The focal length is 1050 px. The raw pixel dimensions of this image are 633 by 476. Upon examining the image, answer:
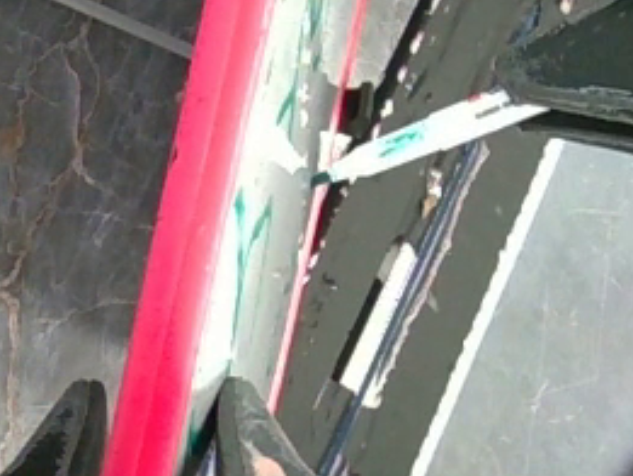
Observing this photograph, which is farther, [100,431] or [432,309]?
[432,309]

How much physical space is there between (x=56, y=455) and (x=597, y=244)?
0.522 m

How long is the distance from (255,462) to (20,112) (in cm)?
23.3

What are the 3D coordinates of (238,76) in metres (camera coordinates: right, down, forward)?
(-0.008, -0.015, 0.101)

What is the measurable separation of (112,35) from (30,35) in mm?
32

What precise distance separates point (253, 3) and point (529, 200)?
450 mm

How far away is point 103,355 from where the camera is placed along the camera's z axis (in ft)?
1.149

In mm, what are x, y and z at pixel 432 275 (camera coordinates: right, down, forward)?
(50, 17, 486)

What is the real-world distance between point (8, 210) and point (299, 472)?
230 millimetres

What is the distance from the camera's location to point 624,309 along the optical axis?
2.070 ft

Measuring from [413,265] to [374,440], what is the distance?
0.079 m

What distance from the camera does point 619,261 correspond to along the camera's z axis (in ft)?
2.039

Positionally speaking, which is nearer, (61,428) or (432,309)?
(61,428)

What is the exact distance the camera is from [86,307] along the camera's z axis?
1.124 ft

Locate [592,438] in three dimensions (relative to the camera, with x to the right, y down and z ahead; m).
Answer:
(0.153, 0.114, 0.617)

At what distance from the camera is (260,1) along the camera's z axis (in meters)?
0.102

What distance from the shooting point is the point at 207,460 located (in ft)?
0.423

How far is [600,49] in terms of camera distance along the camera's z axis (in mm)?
263

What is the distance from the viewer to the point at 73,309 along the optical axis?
33.9 centimetres

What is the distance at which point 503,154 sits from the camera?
517 millimetres
